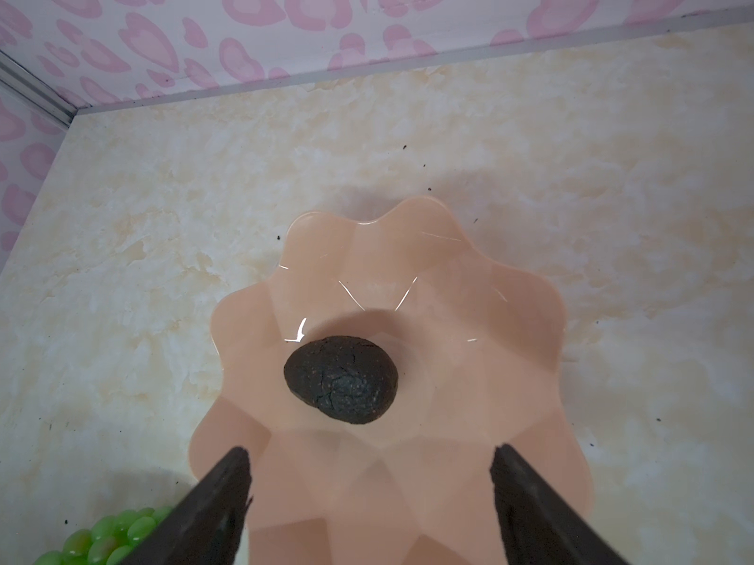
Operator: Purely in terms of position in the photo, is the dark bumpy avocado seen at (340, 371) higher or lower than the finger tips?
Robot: higher
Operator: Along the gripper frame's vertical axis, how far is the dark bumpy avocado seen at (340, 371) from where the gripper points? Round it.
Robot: 6 cm down
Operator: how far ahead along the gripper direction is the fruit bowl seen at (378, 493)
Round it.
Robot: 7 cm
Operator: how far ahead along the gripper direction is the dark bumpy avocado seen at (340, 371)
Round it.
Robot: 10 cm
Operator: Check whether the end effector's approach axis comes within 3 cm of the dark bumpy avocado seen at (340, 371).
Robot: no
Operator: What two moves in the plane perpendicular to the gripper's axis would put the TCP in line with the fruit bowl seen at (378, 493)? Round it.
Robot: 1 cm right; 14 cm down
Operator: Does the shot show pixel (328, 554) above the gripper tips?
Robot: no
